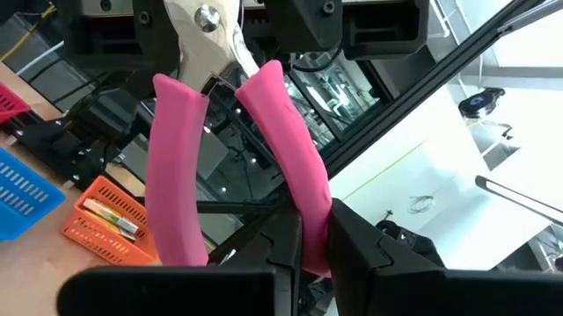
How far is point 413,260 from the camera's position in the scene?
6.2cm

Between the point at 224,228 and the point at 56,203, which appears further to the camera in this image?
the point at 224,228

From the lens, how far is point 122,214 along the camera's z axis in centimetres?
53.0

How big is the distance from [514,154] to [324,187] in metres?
3.649

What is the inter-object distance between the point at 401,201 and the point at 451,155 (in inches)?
27.62

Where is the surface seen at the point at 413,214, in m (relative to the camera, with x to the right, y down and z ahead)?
(1.385, 0.575, 3.030)

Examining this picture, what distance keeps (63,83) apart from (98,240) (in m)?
2.365

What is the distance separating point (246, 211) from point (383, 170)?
8.775 feet

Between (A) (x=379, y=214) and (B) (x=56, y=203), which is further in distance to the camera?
(A) (x=379, y=214)

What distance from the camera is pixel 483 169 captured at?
9.673 ft

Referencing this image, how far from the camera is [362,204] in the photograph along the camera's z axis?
3.071m

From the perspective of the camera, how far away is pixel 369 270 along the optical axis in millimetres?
61

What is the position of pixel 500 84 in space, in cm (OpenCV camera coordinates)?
(208.0, -73.4, 270.4)

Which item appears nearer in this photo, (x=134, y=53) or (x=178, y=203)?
(x=178, y=203)

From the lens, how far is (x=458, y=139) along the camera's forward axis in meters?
2.942

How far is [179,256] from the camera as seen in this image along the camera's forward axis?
0.315 ft

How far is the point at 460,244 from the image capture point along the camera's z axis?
2942 millimetres

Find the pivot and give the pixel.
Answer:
(208, 16)
